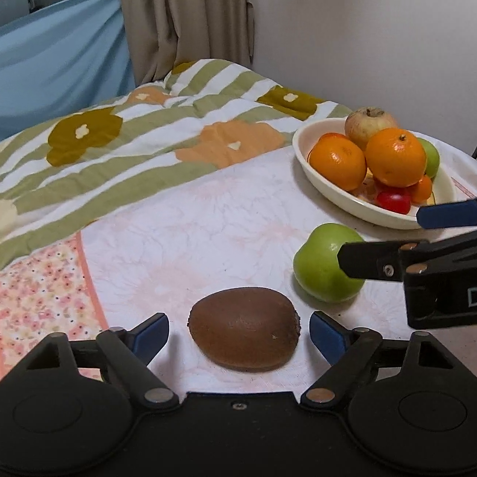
Question: Which horizontal direction should the green apple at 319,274 be moved so that it is in the centre of the image, not off to one side?
Answer: Left.

Question: To place the green apple at the blue cloth at 62,58, which direction across the image would it travel, left or right?
Answer: Left.

Question: Relative to the brown kiwi, is the blue cloth at 62,58 up or down in the image?
Answer: Up.

Question: Which side is the brown kiwi on compared to the blue cloth at 62,58 in the image, right or left?
Answer: Right.

Question: Which direction on screen, down or up, brings the green apple to the white bowl at 306,136?
Answer: Up.

Question: The blue cloth at 62,58: which way does the white bowl at 306,136 have to move to get there, right or left?
Answer: Left.

Question: Is the brown kiwi more than 130 mm in width?
Answer: No.

Question: would the white bowl at 306,136 travel farther from the camera or closer to it on its way to the brown kiwi?
Answer: Closer.

